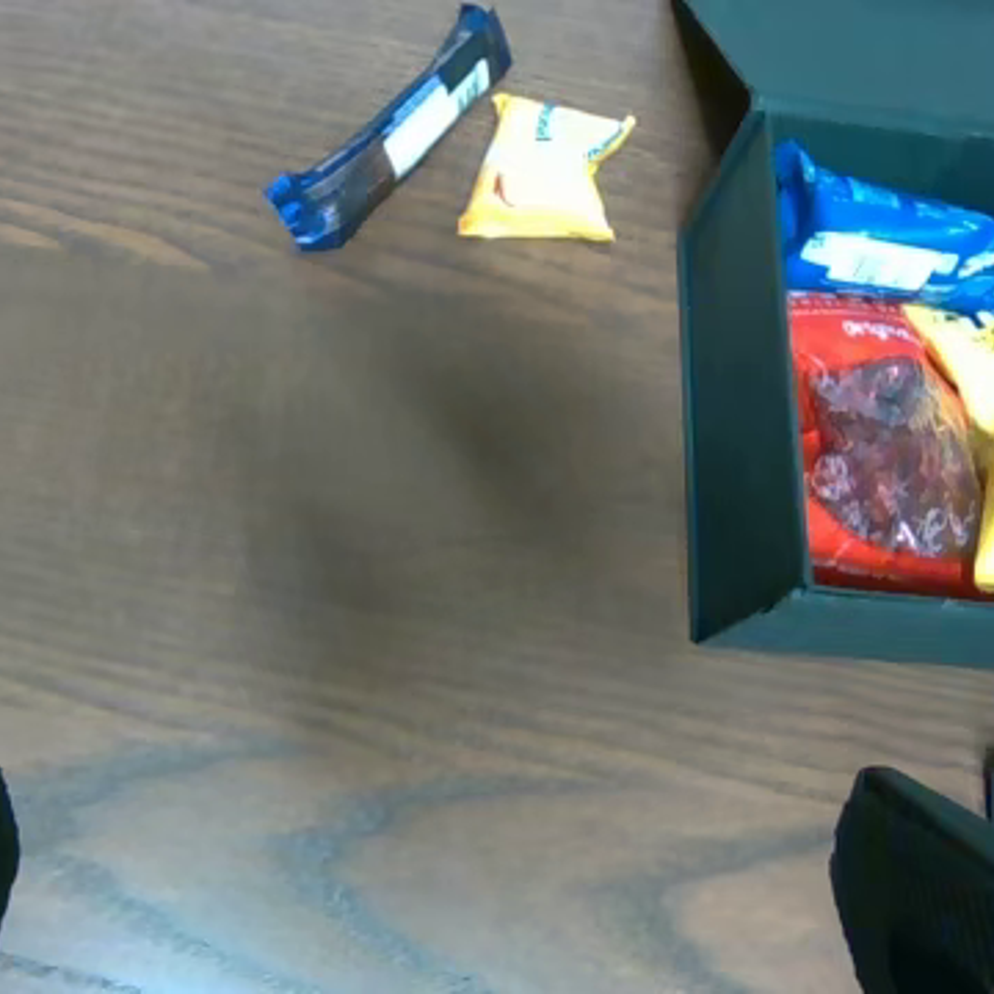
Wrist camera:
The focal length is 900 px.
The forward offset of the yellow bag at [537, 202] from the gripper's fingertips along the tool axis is 31.0 cm.
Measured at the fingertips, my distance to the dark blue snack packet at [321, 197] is 30.3 cm.
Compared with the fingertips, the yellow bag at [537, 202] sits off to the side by 4.8 cm right.
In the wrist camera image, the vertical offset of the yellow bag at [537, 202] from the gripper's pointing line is 2.0 cm up.
